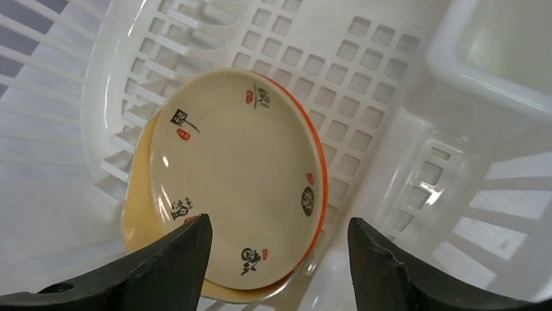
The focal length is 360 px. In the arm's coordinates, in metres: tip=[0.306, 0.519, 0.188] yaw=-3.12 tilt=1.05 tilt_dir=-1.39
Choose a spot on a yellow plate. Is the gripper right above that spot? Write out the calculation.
Yellow plate: at (138, 217)
Where the gripper would land: (314, 229)
Error right in the image ≈ -0.131 m
Error up in the image ≈ 0.007 m
Image right, in the arm's axes = (cos(yaw), sin(yaw)) = (cos(-3.12), sin(-3.12)) = (-1.000, -0.022)
Image up, in the arm's axes = (-sin(yaw), cos(yaw)) = (0.022, -1.000)
Move = error right * image right + error up * image up = -0.131 * (-1.000, -0.022) + 0.007 * (0.022, -1.000) = (0.131, -0.004) m
Goal = tip + move = (0.306, 0.519) + (0.131, -0.004) = (0.437, 0.515) m
Distance to move = sqrt(0.131^2 + (-0.004)^2) = 0.131 m
Lined up (within 0.02 m)? 0.131 >= 0.02, so no
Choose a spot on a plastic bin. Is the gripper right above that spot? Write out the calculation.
Plastic bin: at (477, 171)
Where the gripper would land: (314, 229)
Error right in the image ≈ 0.113 m
Error up in the image ≈ 0.048 m
Image right, in the arm's axes = (cos(yaw), sin(yaw)) = (cos(-3.12), sin(-3.12)) = (-1.000, -0.022)
Image up, in the arm's axes = (-sin(yaw), cos(yaw)) = (0.022, -1.000)
Move = error right * image right + error up * image up = 0.113 * (-1.000, -0.022) + 0.048 * (0.022, -1.000) = (-0.112, -0.050) m
Goal = tip + move = (0.306, 0.519) + (-0.112, -0.050) = (0.194, 0.469) m
Distance to move = sqrt((-0.112)^2 + (-0.050)^2) = 0.123 m
Lined up (within 0.02 m)? 0.123 >= 0.02, so no
